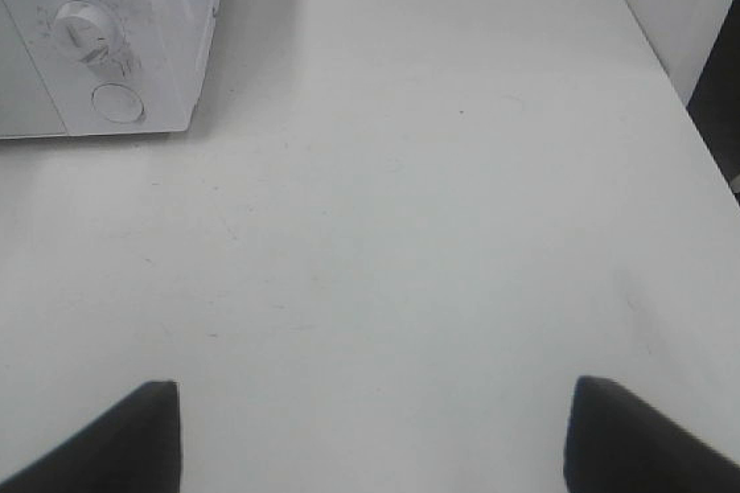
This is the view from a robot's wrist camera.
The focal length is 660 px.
Can you tell me whether the microwave near (x=75, y=49) is more than 20 centimeters from the gripper's fingertips in a straight line?
A) Yes
B) No
Answer: A)
Is the round button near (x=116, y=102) placed to the left of the hand?
A) Yes
B) No
Answer: A)
